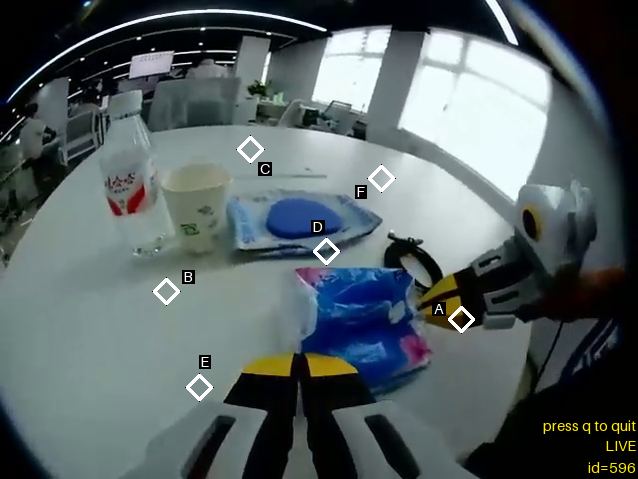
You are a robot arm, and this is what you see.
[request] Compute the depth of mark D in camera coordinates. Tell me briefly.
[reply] 25.5 cm, roughly.
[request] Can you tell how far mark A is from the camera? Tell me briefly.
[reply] Maybe 13.3 cm.
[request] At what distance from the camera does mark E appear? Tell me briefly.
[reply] 11.9 cm, roughly.
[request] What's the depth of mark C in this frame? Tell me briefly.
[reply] 49.2 cm.
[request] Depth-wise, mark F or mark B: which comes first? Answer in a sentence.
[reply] The closer one is mark B.
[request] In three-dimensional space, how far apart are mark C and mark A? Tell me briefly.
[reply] Straight line: 55.9 cm.
